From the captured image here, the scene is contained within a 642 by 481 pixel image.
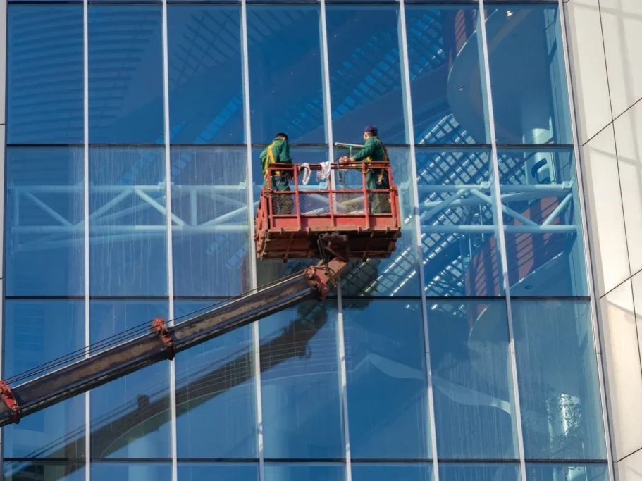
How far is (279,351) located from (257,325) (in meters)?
0.74

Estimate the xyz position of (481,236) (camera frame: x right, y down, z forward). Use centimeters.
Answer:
(361, -10, 3217)

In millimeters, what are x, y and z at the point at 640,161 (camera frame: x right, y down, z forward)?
(6896, -1701, 30835)

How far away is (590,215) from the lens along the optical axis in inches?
1284

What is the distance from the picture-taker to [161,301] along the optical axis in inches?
1220

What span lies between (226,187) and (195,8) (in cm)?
452

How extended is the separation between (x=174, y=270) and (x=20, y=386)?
444 cm

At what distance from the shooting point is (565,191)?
32862 millimetres

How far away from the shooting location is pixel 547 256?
32.2 m

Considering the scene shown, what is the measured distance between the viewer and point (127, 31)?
108 ft

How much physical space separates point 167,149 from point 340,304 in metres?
5.25

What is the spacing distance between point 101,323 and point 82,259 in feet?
5.01

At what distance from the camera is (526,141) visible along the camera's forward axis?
109 ft

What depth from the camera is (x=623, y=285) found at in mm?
31146

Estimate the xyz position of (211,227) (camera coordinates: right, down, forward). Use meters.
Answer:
(-2.43, -0.28, 31.74)

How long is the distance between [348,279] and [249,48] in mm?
6047

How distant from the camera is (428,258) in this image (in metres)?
31.8

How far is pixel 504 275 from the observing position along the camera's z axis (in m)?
31.8
